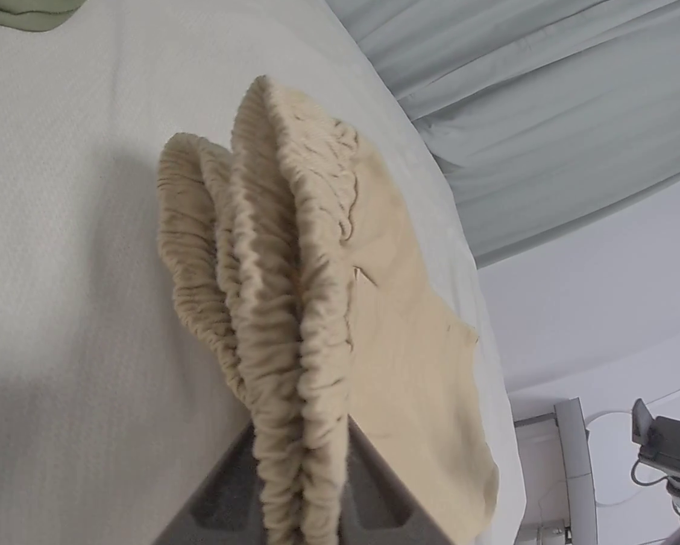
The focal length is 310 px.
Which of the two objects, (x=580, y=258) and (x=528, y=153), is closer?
(x=528, y=153)

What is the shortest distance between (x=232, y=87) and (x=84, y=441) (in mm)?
214

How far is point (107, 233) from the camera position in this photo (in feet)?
0.307

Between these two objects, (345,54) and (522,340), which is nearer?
(345,54)

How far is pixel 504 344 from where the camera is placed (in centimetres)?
190.4

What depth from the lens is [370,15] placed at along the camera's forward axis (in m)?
0.872

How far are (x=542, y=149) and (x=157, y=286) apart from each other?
1759 millimetres

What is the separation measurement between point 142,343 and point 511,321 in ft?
7.189

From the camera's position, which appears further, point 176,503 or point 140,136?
point 140,136

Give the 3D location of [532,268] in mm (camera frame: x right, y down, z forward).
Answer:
(1265, -8, 1926)

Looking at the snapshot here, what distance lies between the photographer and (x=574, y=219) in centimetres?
181.2

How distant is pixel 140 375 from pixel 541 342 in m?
2.198

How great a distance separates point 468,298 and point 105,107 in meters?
0.762

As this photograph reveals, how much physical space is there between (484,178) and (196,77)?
1.665 m

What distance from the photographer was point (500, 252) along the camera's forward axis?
6.774ft

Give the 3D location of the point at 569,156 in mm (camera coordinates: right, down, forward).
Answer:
(1212, -570, 1385)

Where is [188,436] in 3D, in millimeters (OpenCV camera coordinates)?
(-53, 61, 99)

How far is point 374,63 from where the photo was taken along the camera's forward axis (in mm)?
1047

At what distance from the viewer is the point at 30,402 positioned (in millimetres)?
58

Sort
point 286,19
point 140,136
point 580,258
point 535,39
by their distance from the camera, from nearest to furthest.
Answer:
point 140,136 → point 286,19 → point 535,39 → point 580,258

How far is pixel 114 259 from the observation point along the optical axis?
3.70 inches

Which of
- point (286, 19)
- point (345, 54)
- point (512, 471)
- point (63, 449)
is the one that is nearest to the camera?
point (63, 449)

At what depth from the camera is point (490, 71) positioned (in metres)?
1.023
